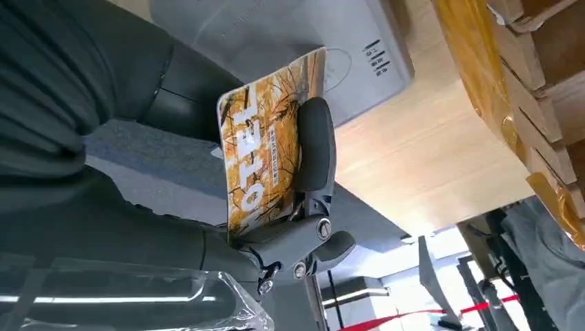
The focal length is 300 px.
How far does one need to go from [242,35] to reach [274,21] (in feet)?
0.06

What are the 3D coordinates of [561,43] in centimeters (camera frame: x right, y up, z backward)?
(8.7, 4.0, -9.5)

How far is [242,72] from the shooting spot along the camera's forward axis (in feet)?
0.52

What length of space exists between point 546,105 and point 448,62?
0.13 meters

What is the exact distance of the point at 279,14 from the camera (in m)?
0.14

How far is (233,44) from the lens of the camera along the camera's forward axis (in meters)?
0.15

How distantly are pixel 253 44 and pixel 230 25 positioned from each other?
14 millimetres

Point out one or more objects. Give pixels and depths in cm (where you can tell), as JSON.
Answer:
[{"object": "card", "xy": [270, 142]}, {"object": "sensor", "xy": [289, 48], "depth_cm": 14.8}]

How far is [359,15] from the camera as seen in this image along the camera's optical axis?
13.8 centimetres

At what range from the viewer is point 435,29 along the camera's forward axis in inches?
7.39

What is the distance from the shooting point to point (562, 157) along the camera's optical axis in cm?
11.3

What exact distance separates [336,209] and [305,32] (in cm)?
232.9

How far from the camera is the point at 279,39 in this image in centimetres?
14.4

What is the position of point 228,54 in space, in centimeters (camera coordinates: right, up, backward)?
(-3.2, 5.7, -15.0)

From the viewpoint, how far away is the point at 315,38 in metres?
0.14
